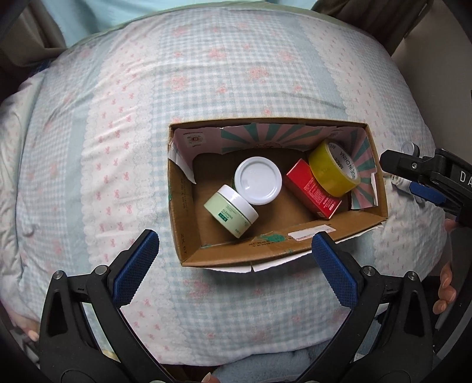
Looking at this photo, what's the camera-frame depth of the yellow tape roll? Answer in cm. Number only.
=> 23.9
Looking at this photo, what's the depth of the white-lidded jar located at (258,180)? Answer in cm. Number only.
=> 25.3
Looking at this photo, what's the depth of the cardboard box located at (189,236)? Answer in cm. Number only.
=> 22.4
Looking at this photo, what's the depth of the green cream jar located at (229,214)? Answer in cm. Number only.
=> 22.6
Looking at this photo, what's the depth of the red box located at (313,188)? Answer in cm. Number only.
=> 27.1
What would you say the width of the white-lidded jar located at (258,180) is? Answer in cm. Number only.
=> 6.9
